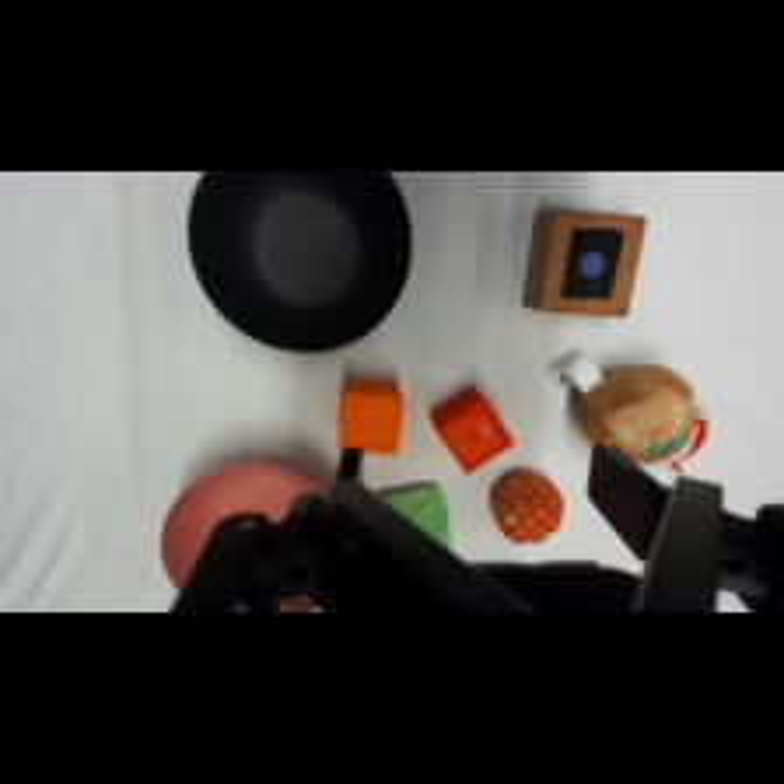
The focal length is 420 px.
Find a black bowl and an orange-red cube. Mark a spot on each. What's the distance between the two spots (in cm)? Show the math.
Black bowl: pixel (306, 264), depth ≈ 39.7 cm
Orange-red cube: pixel (470, 425), depth ≈ 40.0 cm
Gap in the image plane ≈ 21.6 cm
Depth gap = 40.0 - 39.7 = 0.3 cm
Total distance = √(gap in the image plane² + depth gap²) = √(21.6² + 0.3²) = 21.6 cm
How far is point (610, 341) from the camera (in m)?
0.442
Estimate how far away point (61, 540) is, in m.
0.444
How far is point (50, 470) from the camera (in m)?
0.425
